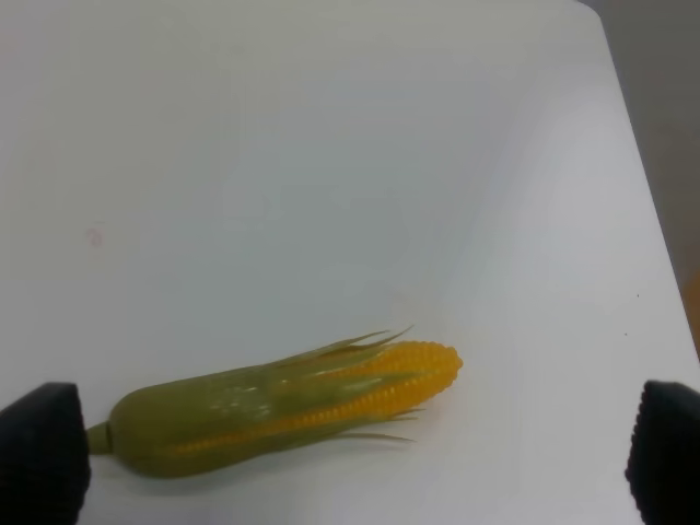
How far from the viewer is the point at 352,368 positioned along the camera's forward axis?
362mm

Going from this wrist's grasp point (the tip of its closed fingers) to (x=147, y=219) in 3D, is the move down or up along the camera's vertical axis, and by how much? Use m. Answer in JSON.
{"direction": "up", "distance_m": 0.060}

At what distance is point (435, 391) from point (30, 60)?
0.426 meters

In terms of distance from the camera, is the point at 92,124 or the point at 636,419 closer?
the point at 636,419

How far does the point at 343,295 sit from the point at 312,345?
0.043 metres

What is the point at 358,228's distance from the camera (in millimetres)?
476

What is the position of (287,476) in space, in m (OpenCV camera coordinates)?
(-0.036, 0.117, 0.367)

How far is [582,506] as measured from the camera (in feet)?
1.220

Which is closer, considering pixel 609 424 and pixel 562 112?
pixel 609 424

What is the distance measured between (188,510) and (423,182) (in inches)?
11.16

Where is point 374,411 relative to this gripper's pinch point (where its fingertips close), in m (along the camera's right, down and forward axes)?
(0.010, 0.051, 0.244)

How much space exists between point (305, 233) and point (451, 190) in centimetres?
11.8

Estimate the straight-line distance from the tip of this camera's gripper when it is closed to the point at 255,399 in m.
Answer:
0.240

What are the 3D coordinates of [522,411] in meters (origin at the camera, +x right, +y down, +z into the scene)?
(0.102, 0.089, 0.403)

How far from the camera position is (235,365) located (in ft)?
1.324

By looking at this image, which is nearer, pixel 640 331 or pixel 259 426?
pixel 259 426

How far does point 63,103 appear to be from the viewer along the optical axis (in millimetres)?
523

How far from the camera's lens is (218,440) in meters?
0.345

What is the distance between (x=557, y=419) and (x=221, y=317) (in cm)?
21.5

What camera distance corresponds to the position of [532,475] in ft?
1.247

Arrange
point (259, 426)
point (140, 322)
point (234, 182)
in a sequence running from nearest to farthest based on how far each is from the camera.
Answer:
point (259, 426) → point (140, 322) → point (234, 182)

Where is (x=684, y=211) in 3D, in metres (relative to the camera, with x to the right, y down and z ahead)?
(0.506, -0.079, 1.026)

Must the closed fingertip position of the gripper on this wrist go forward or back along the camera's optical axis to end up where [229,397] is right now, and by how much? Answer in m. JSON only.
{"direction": "forward", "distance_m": 0.228}

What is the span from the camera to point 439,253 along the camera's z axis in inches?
18.45

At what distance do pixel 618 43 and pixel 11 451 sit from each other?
2.796 feet

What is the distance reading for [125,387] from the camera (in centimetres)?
38.9

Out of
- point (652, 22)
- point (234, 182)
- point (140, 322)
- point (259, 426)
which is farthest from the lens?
point (652, 22)
